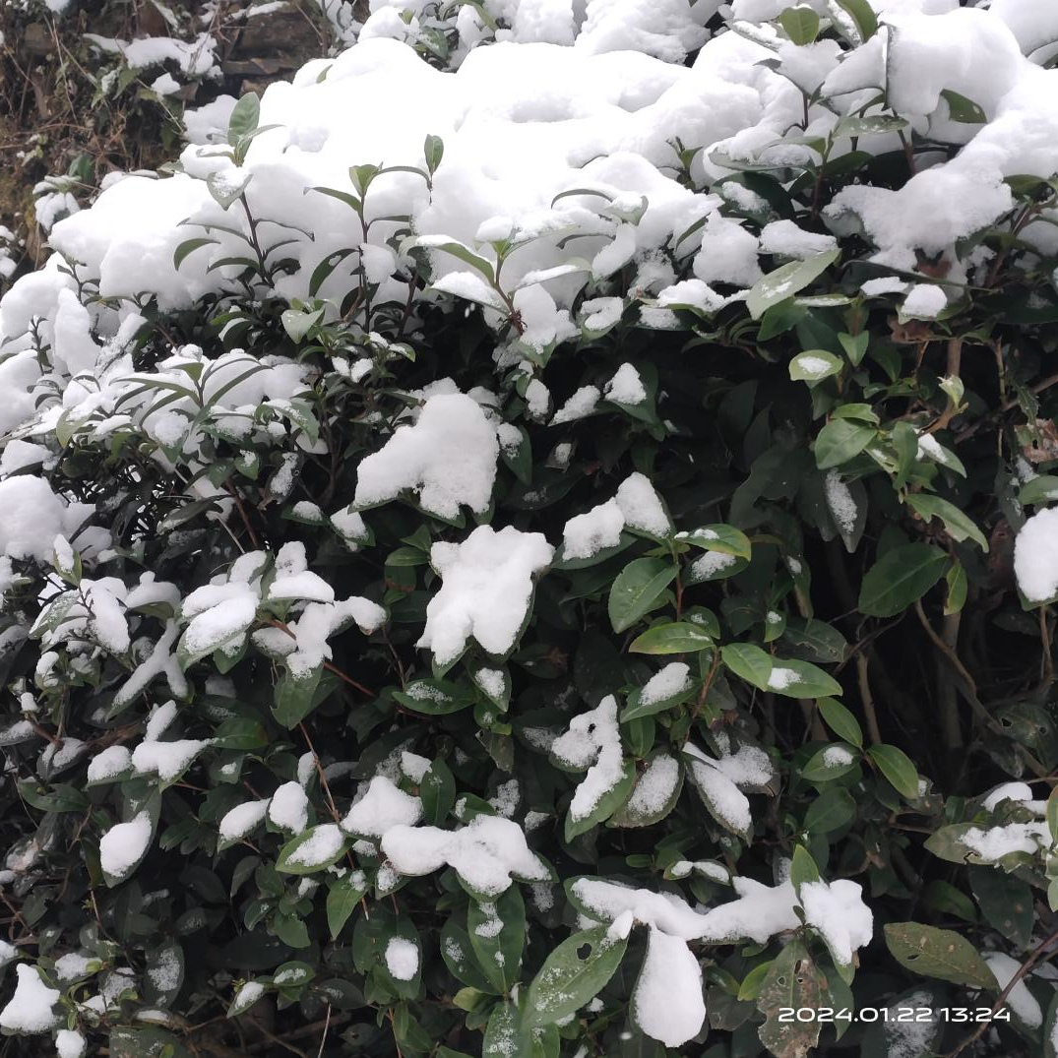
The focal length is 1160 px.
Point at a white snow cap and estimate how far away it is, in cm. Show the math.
Position in the image: (466, 851)
Endpoints: (382, 843), (543, 864)
Span in the image = √((543 − 382)² + (864 − 843)²) = 162 px
Real span ≈ 11.7 cm
Distance = focal length × real span / span in the image = 1160 × 11.7 / 162 = 83.8 cm
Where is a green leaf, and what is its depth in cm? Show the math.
Position in the image: (939, 955)
Endpoints: (886, 931), (998, 985)
Span in the image = √((998 − 886)² + (985 − 931)²) = 124 px
Real span ≈ 8.9 cm
Distance = focal length × real span / span in the image = 1160 × 8.9 / 124 = 83.3 cm
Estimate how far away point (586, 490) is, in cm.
91.0
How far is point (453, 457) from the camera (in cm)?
86.4
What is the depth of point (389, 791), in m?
0.865
